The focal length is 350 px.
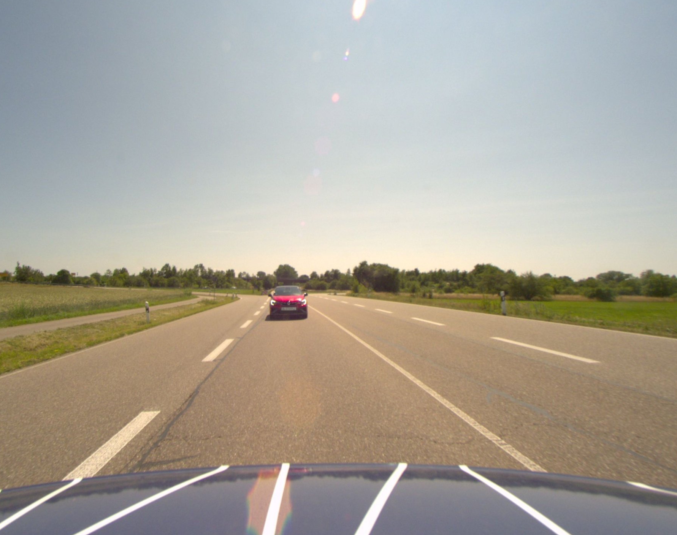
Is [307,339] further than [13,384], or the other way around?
[307,339]

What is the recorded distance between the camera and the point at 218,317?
60.2ft

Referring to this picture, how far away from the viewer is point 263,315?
18899 millimetres

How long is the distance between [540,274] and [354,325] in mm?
73762

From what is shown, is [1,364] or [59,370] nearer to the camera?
[59,370]

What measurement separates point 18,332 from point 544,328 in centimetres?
1964

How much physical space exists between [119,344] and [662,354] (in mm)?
13697

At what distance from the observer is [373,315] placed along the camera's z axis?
18.1m

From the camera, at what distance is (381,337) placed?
10891 mm

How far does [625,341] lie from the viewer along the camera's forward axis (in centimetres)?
999

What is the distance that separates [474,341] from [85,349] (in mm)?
10825

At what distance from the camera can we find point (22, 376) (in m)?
6.00

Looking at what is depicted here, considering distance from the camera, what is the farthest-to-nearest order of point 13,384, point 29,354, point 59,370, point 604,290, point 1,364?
point 604,290
point 29,354
point 1,364
point 59,370
point 13,384

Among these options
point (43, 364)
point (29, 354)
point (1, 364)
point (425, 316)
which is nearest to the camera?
point (43, 364)

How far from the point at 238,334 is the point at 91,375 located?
5735mm

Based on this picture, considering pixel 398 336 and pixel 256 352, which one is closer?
pixel 256 352

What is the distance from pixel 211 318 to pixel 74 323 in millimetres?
6789

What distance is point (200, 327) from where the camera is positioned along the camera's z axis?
543 inches

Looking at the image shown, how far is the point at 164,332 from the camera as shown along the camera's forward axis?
40.5ft

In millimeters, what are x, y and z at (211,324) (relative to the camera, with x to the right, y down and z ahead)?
(-5803, 2580, 14854)

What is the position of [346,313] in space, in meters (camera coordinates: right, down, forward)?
(0.30, 2.59, 19.37)

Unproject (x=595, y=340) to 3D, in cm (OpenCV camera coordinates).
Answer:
(667, 198, 1026)

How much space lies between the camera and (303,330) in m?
12.6
